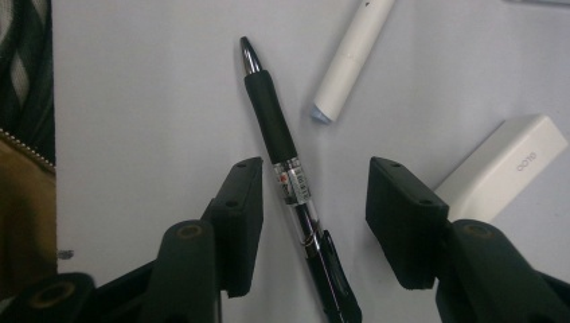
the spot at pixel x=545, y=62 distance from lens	0.14 m.
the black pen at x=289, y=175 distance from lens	0.12 m.
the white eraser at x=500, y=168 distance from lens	0.12 m.
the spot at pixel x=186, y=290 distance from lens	0.05 m.
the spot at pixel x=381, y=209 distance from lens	0.09 m.
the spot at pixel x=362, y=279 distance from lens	0.14 m.
